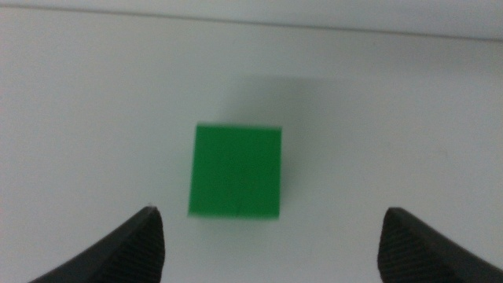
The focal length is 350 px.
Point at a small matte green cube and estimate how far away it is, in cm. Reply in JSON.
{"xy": [236, 170], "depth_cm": 20.3}
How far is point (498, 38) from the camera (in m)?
0.295
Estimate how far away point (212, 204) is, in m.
0.198
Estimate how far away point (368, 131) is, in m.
0.260
